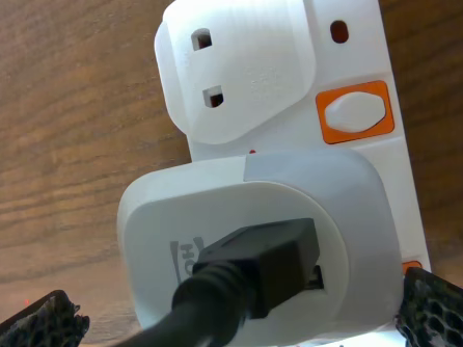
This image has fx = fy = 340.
Question: Are my fingertips within 7 cm of the white adapter at (192, 202)?
Answer: yes

